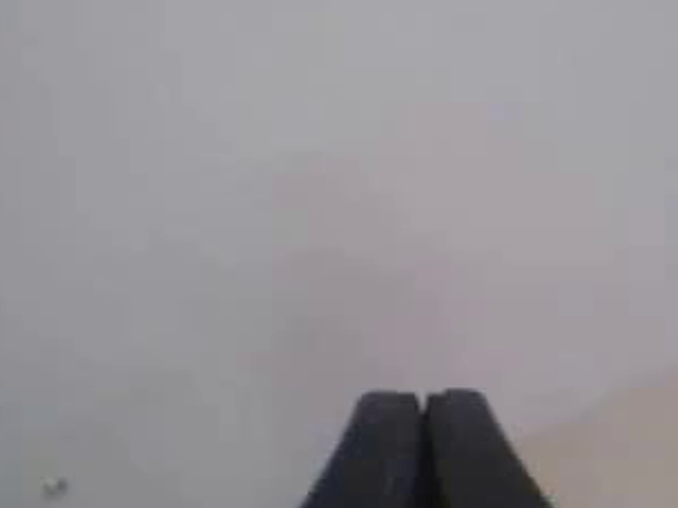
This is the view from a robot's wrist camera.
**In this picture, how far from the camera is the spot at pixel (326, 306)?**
About 69 centimeters.

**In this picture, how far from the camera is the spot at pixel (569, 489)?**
About 66 centimeters.

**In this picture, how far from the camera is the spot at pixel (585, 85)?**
About 62 centimeters.

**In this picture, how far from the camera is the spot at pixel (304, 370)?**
About 71 centimeters.

